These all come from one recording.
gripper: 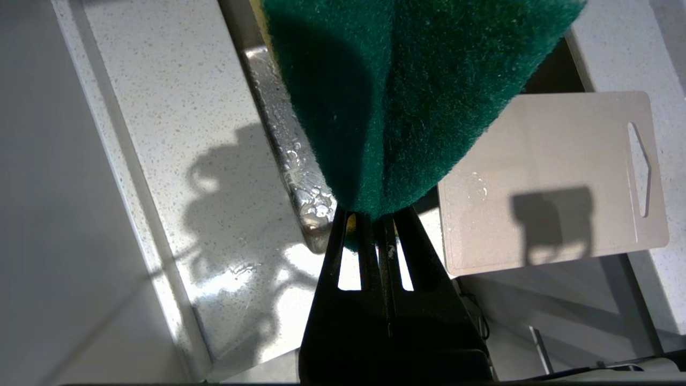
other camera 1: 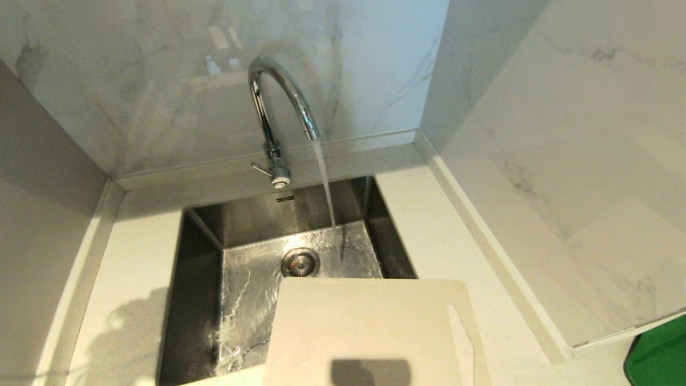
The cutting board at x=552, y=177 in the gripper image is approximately 22 cm in width.
